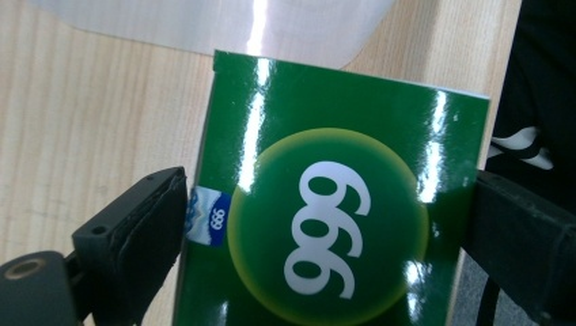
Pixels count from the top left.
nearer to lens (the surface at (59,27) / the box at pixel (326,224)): the box at pixel (326,224)
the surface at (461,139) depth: 79 mm
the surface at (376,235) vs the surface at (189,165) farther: the surface at (189,165)
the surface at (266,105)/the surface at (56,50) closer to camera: the surface at (266,105)
